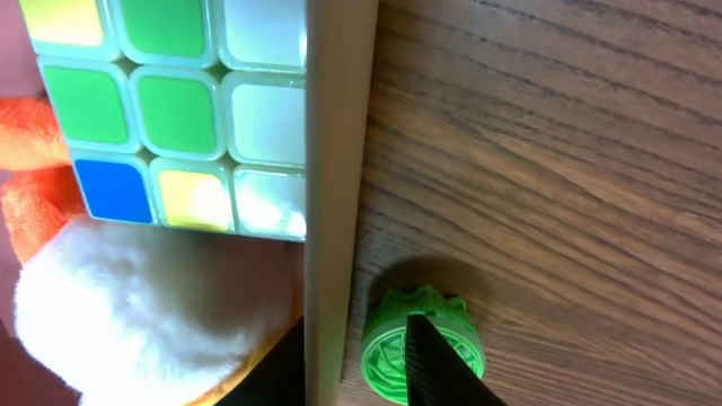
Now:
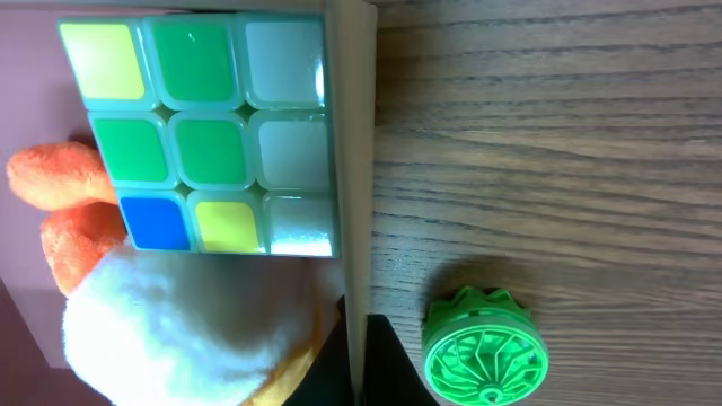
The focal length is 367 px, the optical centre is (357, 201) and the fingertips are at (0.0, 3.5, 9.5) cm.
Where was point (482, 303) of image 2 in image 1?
[441, 305]
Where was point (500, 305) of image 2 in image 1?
[457, 312]
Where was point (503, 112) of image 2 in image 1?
[539, 126]
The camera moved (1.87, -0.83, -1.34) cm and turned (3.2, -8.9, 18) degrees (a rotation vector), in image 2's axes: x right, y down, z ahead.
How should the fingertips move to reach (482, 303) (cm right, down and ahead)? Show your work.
Same point in image 1: (441, 305)
Lens distortion: small
Without the rotation = (441, 305) rotated by (-3.2, 8.9, -18) degrees = (539, 291)
Parallax in x = 539 - 482 = 57 px
Pixels from centre = 539 - 357 = 182 px
Depth = (focal length * move right - pixels from centre * move ahead) / parallax = (367 * 1.87 - 182 * (-1.34)) / 57 = (686.29 - (-243.88)) / 57 = 930.17 / 57 = 16.3 cm
Right of the camera = (x - centre x) * depth / focal length = (482 - 357) * 16.3 / 367 = 5.6 cm
Down from the camera = (y - centre y) * depth / focal length = (303 - 201) * 16.3 / 367 = 4.5 cm
From the fingertips = (right, down, depth) - fingertips = (5.6, 4.5, 16.3) - (0.0, 3.5, 9.5) = (5.6, 1.0, 6.8) cm
Would closing now pinch that exact spot? no
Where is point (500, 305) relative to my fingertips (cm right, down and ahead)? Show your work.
Same point in image 1: (457, 312)
Lens distortion: small
Without the rotation = (457, 312) rotated by (-3.2, 8.9, -18) degrees = (559, 293)
Parallax in x = 559 - 500 = 59 px
Pixels from centre = 559 - 357 = 202 px
Depth = (focal length * move right - pixels from centre * move ahead) / parallax = (367 * 1.87 - 202 * (-1.34)) / 59 = (686.29 - (-270.68)) / 59 = 956.97 / 59 = 16.2 cm
Right of the camera = (x - centre x) * depth / focal length = (500 - 357) * 16.2 / 367 = 6.3 cm
Down from the camera = (y - centre y) * depth / focal length = (305 - 201) * 16.2 / 367 = 4.6 cm
From the fingertips = (right, down, depth) - fingertips = (6.3, 4.6, 16.2) - (0.0, 3.5, 9.5) = (6.3, 1.1, 6.7) cm
Would closing now pinch that exact spot? no
